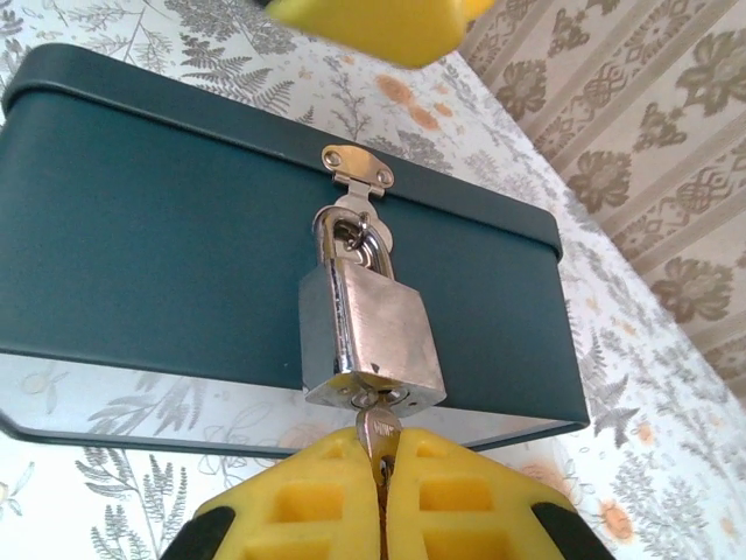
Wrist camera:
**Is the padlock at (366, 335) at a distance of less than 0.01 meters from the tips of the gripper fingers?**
Nope

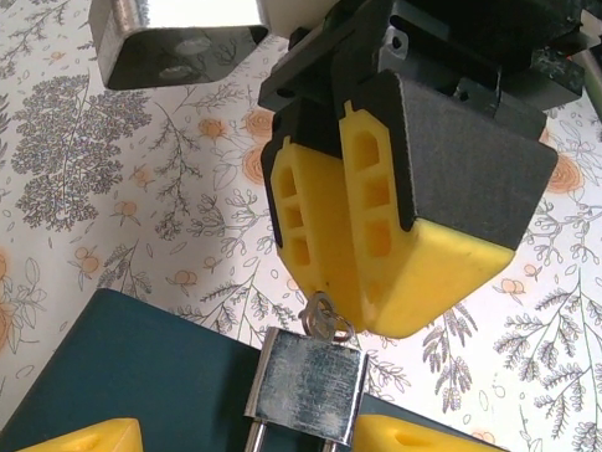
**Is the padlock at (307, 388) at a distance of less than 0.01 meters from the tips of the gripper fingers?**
Nope

